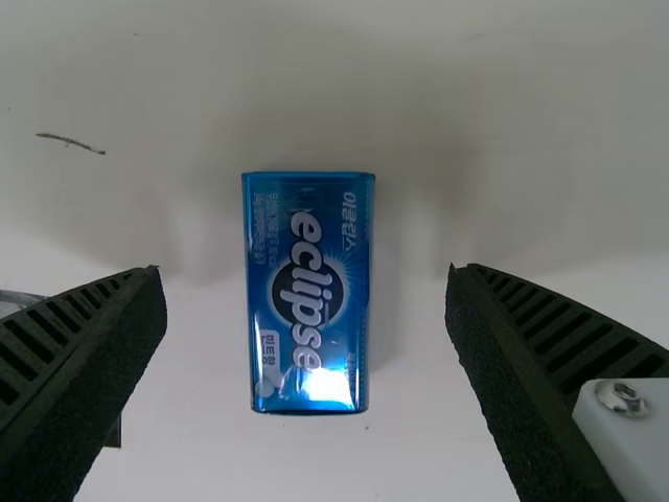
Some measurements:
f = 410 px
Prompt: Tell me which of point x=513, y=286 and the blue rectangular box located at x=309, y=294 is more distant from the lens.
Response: the blue rectangular box located at x=309, y=294

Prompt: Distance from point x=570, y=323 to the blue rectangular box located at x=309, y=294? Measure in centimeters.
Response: 6.6 cm

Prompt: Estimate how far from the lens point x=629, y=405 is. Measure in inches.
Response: 2.3 in

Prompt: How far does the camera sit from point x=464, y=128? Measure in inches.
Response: 5.3 in

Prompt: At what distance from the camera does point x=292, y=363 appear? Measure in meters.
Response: 0.123 m

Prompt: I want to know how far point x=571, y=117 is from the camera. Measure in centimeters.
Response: 13.3 cm

